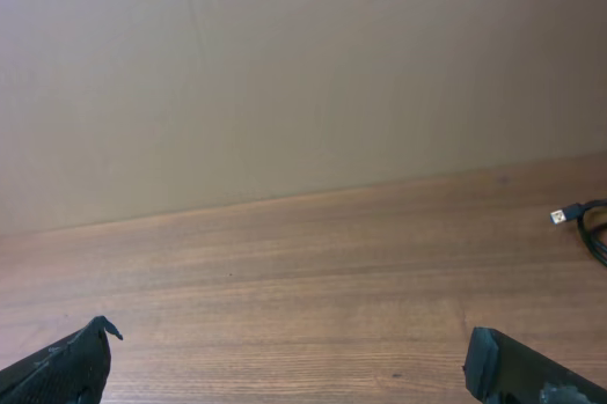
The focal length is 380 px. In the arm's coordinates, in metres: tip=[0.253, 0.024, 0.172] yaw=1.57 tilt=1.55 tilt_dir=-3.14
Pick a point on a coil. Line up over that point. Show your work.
Coil: at (590, 233)
Spot straight below the gripper: below the picture
Gap right in the picture ≈ 0.278 m
Gap up in the picture ≈ 0.271 m
Picture right, in the arm's axes = (cos(yaw), sin(yaw)) = (cos(1.57), sin(1.57)) = (0.001, 1.000)
Picture up, in the arm's axes = (-sin(yaw), cos(yaw)) = (-1.000, 0.001)
Move = gap right * picture right + gap up * picture up = 0.278 * (0.001, 1.000) + 0.271 * (-1.000, 0.001) = (-0.271, 0.278) m
Target = tip + move = (0.253, 0.024) + (-0.271, 0.278) = (-0.018, 0.302) m
Length of the move = sqrt((-0.271)^2 + 0.278^2) = 0.388 m
Lined up to begin with (within 0.02 m)? 0.388 >= 0.02, so no
